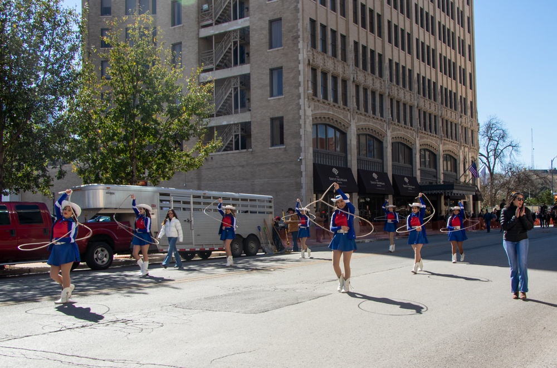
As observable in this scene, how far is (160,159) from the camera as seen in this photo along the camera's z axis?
25141 mm

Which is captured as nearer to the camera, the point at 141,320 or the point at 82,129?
the point at 141,320

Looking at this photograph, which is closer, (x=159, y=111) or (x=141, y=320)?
(x=141, y=320)

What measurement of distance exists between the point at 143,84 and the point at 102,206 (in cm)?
1034

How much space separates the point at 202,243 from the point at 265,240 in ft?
12.2

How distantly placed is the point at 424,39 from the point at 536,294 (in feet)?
146

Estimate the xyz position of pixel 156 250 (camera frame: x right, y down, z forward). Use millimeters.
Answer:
(-4303, 2353, 18141)

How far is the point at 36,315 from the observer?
8109 millimetres

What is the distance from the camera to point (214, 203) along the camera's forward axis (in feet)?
67.3

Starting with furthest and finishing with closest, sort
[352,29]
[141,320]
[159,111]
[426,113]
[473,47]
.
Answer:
[473,47]
[426,113]
[352,29]
[159,111]
[141,320]

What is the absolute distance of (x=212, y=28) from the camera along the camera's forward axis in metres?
37.0

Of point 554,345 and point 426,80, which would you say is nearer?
point 554,345

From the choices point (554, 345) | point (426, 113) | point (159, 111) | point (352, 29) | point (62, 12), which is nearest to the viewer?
point (554, 345)

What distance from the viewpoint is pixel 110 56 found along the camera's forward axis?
2472 centimetres

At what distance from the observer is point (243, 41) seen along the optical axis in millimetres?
35906

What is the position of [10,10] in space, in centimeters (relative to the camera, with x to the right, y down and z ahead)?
(-1010, -651, 1931)

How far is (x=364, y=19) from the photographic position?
40.6 meters

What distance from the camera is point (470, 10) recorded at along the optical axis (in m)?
62.4

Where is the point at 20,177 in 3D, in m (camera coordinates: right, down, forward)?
(-10.86, -0.29, 21.62)

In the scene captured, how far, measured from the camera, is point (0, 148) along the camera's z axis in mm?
19891

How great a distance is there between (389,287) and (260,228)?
38.9 feet

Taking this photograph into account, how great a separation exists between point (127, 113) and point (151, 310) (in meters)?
17.3

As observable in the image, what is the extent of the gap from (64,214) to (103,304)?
1873 millimetres
